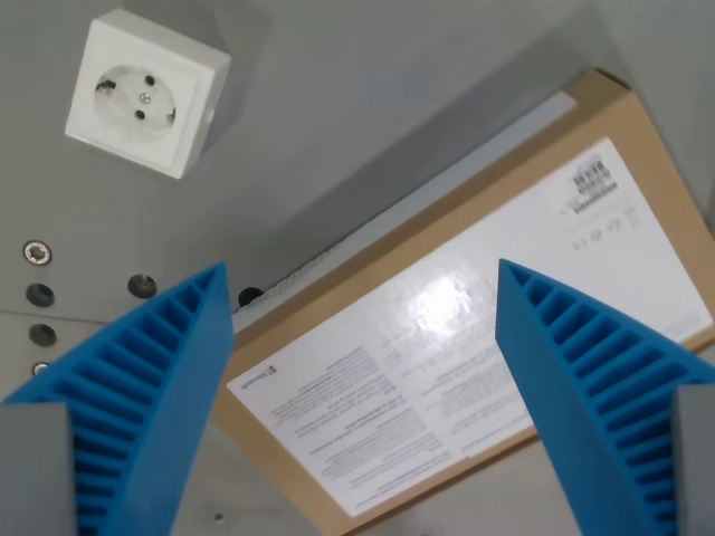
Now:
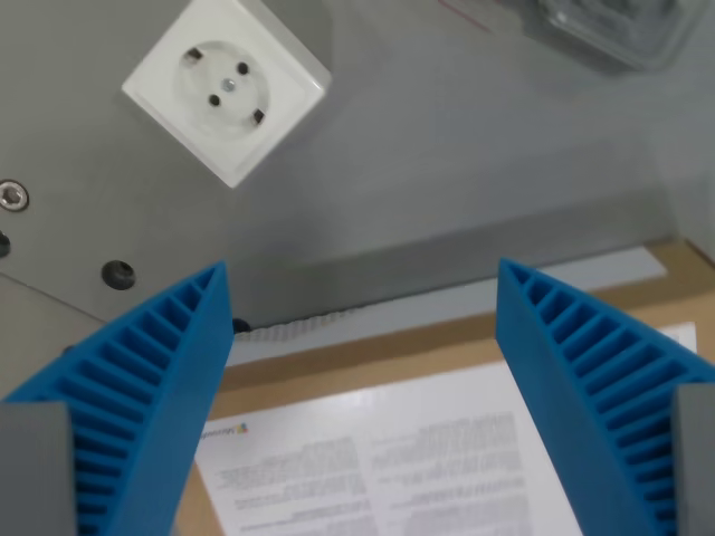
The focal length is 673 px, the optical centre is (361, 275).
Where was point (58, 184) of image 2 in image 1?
[66, 231]
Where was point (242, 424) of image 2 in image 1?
[270, 366]
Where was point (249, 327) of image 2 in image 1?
[261, 291]
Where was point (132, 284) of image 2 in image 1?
[156, 290]
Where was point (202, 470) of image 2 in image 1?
[257, 415]
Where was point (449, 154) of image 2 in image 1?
[355, 80]
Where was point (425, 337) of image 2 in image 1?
[388, 242]
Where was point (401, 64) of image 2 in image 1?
[281, 22]
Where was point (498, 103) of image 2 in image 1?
[375, 19]
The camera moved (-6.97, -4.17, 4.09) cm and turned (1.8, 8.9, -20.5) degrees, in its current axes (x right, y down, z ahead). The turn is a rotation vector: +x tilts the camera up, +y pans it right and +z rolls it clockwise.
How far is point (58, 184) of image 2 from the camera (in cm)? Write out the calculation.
In image 1: (66, 231)
Lens distortion: small
Corrected for the turn = (66, 231) rotated by (-1.8, -8.9, 20.5) degrees = (-31, 121)
Parallax in x = -31 − 58 = -89 px
Pixels from centre = -31 − 361 = -392 px
Depth = (focal length × move right − pixels from centre × move ahead) ÷ parallax = (673 × (-6.97) − (-392) × 4.09) ÷ (-89) = (-4690.81 − (-1603.28)) ÷ (-89) = -3087.53 ÷ (-89) = 34.7 cm
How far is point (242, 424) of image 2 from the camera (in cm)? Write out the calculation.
In image 1: (270, 366)
Lens distortion: small
Corrected for the turn = (270, 366) rotated by (-1.8, -8.9, 20.5) degrees = (130, 333)
Parallax in x = 130 − 242 = -112 px
Pixels from centre = 130 − 361 = -231 px
Depth = (focal length × move right − pixels from centre × move ahead) ÷ parallax = (673 × (-6.97) − (-231) × 4.09) ÷ (-112) = (-4690.81 − (-944.79)) ÷ (-112) = -3746.02 ÷ (-112) = 33.4 cm
